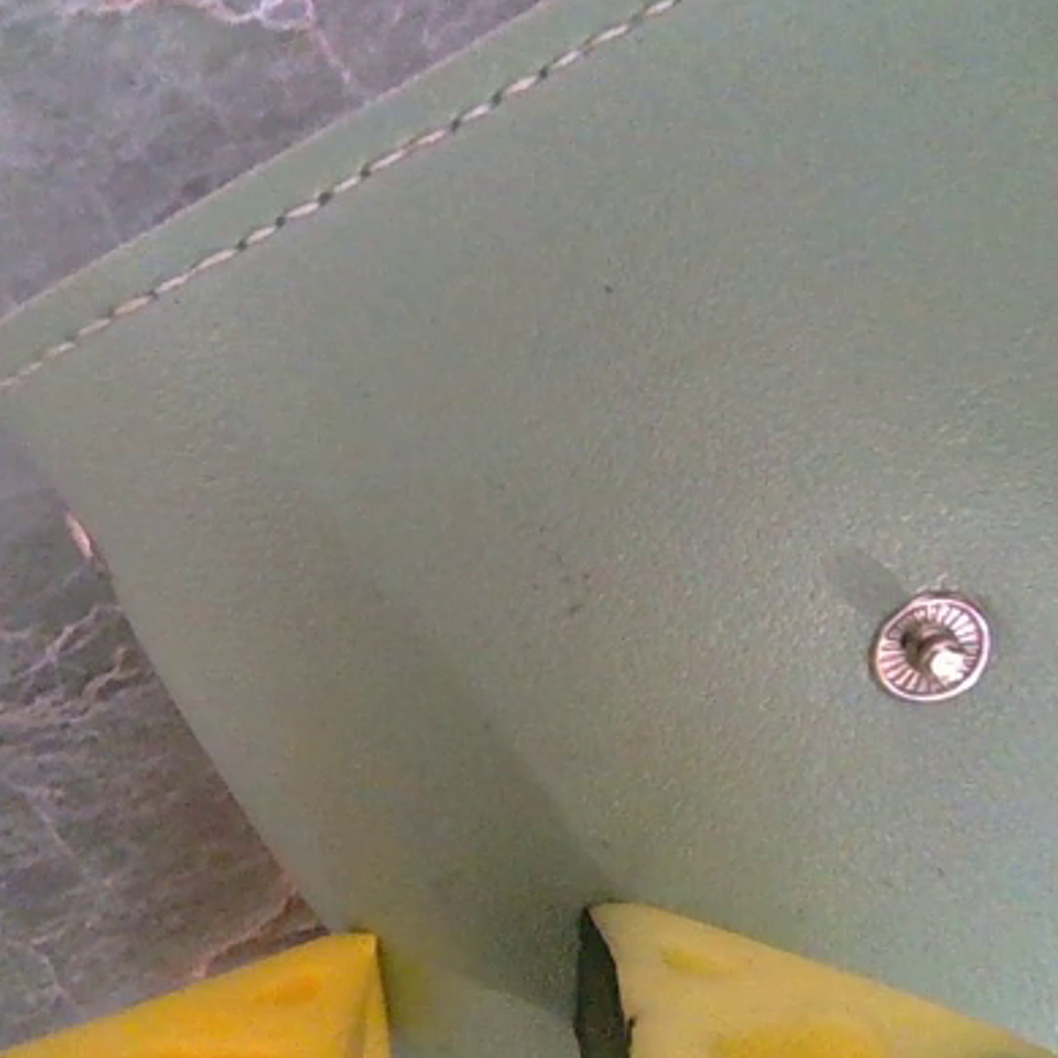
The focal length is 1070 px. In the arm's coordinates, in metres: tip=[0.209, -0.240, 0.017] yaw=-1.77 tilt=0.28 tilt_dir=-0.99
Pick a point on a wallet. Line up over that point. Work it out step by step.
Wallet: pixel (516, 454)
Going straight down, the gripper lands at: (488, 959)
Offset right in the picture ≈ 0.001 m
Offset up in the picture ≈ 0.046 m
Picture right, in the arm's axes = (cos(yaw), sin(yaw)) = (cos(-1.77), sin(-1.77)) = (-0.198, -0.980)
Picture up, in the arm's axes = (-sin(yaw), cos(yaw)) = (0.980, -0.198)
Move = offset right × picture right + offset up × picture up = 0.001 × (-0.198, -0.980) + 0.046 × (0.980, -0.198) = (0.045, -0.010) m
New position = tip + move = (0.209, -0.240) + (0.045, -0.010) = (0.254, -0.250) m
Distance to move = √(0.045² + (-0.010)²) = 0.046 m
Lined up to begin with (within 0.02 m)? 0.046 ≥ 0.02, so no
